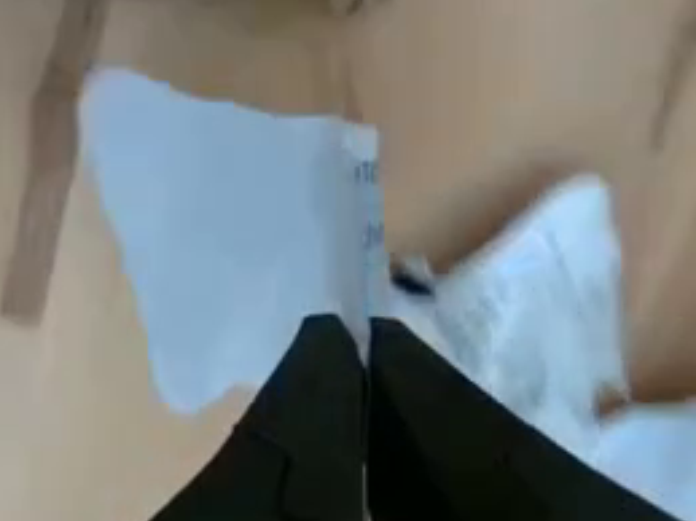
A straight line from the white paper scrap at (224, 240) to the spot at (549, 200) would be 7.0 centimetres long.
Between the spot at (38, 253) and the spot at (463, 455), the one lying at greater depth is the spot at (38, 253).
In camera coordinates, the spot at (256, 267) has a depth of 18.8 centimetres.
